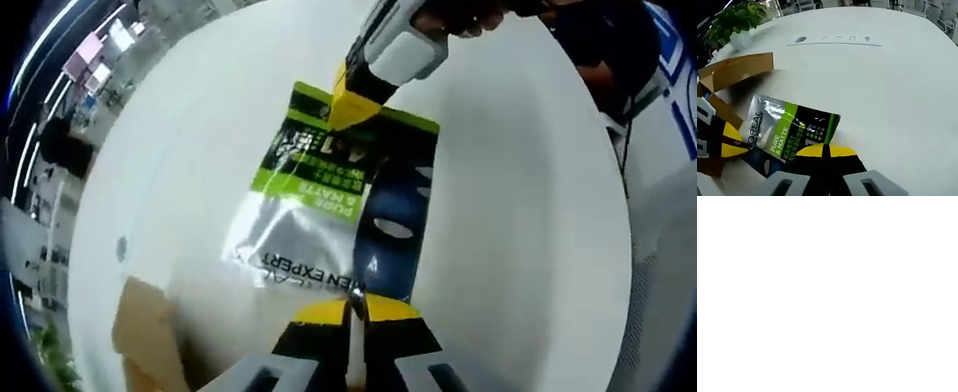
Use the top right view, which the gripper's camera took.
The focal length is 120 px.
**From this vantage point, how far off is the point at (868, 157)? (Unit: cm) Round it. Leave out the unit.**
12

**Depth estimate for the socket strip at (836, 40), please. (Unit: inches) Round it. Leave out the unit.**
12

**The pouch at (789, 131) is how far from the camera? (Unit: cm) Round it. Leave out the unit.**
14

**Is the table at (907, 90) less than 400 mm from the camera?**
yes

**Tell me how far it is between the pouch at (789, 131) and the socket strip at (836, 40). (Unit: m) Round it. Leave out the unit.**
0.27

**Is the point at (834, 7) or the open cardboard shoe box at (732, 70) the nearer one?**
open cardboard shoe box at (732, 70)

